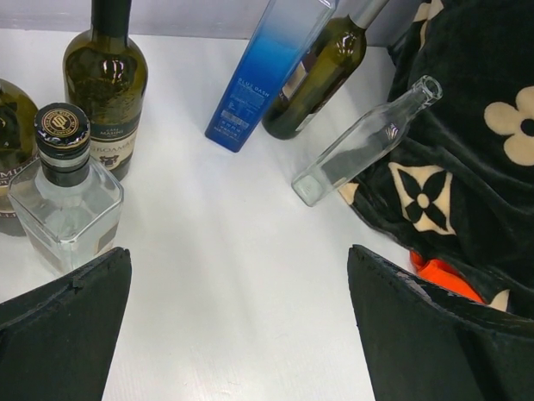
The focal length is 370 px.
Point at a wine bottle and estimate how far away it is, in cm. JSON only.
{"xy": [106, 68], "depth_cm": 31.4}
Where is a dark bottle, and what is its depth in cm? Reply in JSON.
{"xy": [334, 56], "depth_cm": 47.0}
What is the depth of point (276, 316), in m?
0.504
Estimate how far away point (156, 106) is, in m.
0.564
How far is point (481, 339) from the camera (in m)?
0.066
